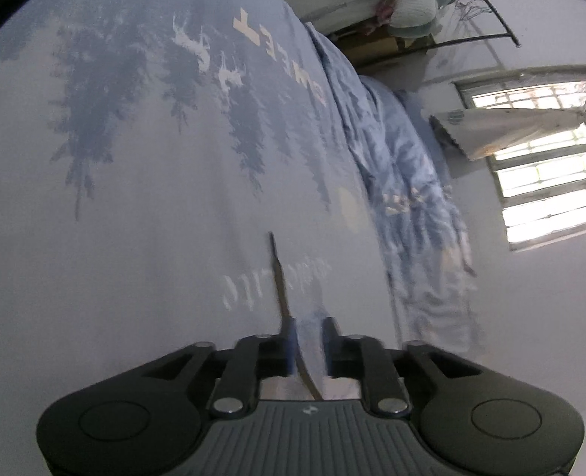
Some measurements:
- distance camera pixel (351, 75)
- 0.749 meters.
- Is pixel (139, 347) nearer to the camera than pixel (516, 315), or the other way round?
- Pixel (139, 347).
- Let me know the depth of pixel (282, 92).
- 0.332 meters.
- I want to know how far pixel (526, 348) is from the camera.
- 1.009 meters.
- Need the closer of pixel (351, 22) and pixel (203, 308) to the camera.
- Pixel (203, 308).
- What is the Euclidean distance between pixel (139, 347) and pixel (351, 22)?
- 1.263 meters.
